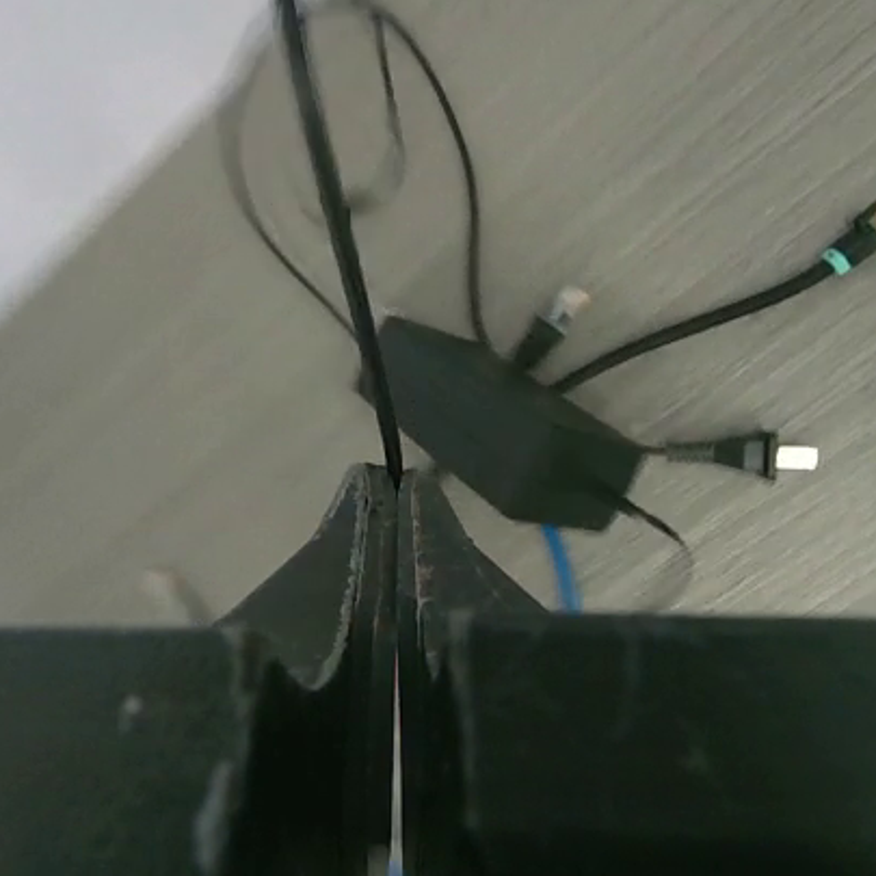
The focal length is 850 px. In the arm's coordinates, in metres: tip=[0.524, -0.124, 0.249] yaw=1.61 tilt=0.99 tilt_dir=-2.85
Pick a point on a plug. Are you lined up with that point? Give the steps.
Plug: at (760, 453)
Spot straight below the gripper: (560, 460)
Offset right in the image ≈ 0.068 m
Offset up in the image ≈ 0.001 m
Image right, in the arm's axes = (cos(yaw), sin(yaw)) = (cos(1.61), sin(1.61)) = (-0.039, 0.999)
Image up, in the arm's axes = (-sin(yaw), cos(yaw)) = (-0.999, -0.039)
Move = offset right · image right + offset up · image up = 0.068 · (-0.039, 0.999) + 0.001 · (-0.999, -0.039) = (-0.004, 0.068) m
Target = tip + move = (0.524, -0.124) + (-0.004, 0.068) = (0.520, -0.056) m
Distance to move = √((-0.004)² + 0.068²) = 0.068 m
Lined up (within 0.02 m)? 0.068 ≥ 0.02, so no
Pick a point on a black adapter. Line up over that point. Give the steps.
Black adapter: at (548, 463)
Spot straight below the gripper: (560, 460)
Offset right in the image ≈ -0.004 m
Offset up in the image ≈ -0.002 m
Image right, in the arm's axes = (cos(yaw), sin(yaw)) = (cos(1.61), sin(1.61)) = (-0.039, 0.999)
Image up, in the arm's axes = (-sin(yaw), cos(yaw)) = (-0.999, -0.039)
Move = offset right · image right + offset up · image up = -0.004 · (-0.039, 0.999) + (-0.002) · (-0.999, -0.039) = (0.002, -0.004) m
Target = tip + move = (0.524, -0.124) + (0.002, -0.004) = (0.526, -0.128) m
Distance to move = √(0.002² + (-0.004)²) = 0.004 m
Lined up before moving (within 0.02 m)? 0.004 < 0.02, so yes
